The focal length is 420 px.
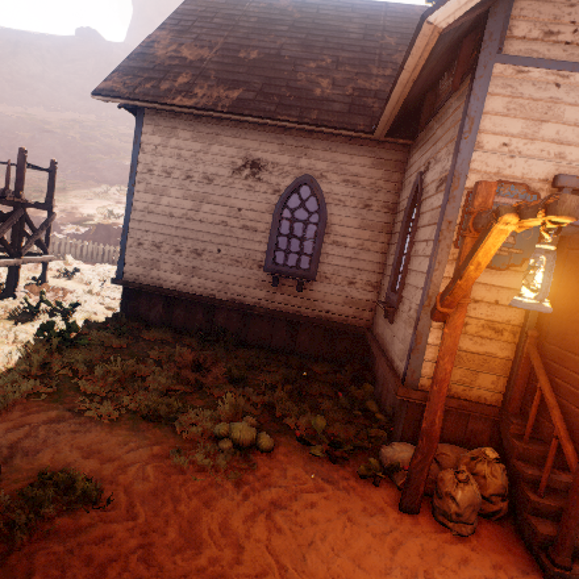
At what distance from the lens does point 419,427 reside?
5.61m

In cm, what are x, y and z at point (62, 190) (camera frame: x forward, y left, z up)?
(3142, 1757, 765)

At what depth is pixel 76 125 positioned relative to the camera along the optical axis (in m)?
50.3

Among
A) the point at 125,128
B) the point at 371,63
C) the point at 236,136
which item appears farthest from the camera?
the point at 125,128

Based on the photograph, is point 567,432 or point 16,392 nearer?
point 567,432

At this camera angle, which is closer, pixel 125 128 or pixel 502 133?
pixel 502 133

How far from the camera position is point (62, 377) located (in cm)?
599

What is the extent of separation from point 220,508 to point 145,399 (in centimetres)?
237

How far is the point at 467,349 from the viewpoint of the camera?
535 cm

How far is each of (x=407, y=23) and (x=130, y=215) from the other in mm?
9575

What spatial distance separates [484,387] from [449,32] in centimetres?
414

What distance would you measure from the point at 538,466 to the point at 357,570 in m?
2.49

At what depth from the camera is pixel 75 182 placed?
121 feet

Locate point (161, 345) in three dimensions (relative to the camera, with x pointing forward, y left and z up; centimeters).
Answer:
(852, 267, -116)

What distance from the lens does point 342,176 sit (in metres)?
9.18

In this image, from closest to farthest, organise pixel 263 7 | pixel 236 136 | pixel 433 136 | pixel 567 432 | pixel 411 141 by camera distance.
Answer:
1. pixel 567 432
2. pixel 433 136
3. pixel 411 141
4. pixel 236 136
5. pixel 263 7

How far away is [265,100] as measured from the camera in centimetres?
907

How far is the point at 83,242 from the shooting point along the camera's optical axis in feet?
71.4

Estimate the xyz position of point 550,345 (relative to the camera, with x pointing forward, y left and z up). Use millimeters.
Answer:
(4890, -2880, -626)

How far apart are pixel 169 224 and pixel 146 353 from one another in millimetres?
3212

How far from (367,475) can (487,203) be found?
310 centimetres

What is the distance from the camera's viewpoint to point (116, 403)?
18.1ft

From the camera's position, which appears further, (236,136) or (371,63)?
(371,63)
